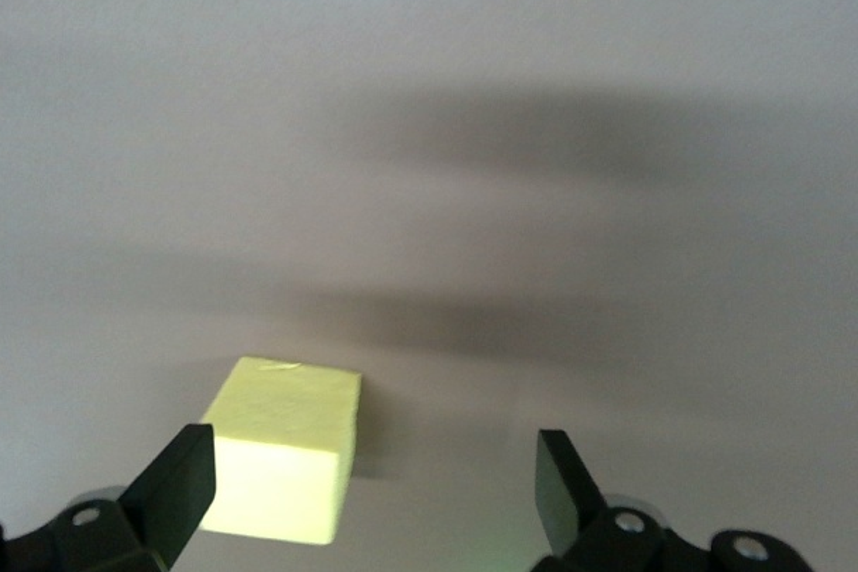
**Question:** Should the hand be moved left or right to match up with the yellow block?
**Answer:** For the yellow block, it's left.

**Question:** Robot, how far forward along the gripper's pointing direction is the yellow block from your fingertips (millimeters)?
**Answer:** The yellow block: 63 mm.

